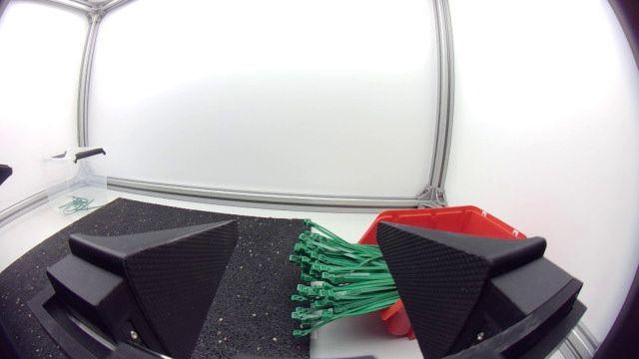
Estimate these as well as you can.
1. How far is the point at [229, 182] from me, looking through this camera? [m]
0.643 m
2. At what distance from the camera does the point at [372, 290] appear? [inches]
8.0 in
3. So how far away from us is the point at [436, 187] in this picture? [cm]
59.3 cm
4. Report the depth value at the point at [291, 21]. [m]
0.537 m
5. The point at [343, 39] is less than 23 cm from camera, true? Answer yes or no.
No
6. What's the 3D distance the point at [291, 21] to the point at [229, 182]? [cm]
50.2 cm
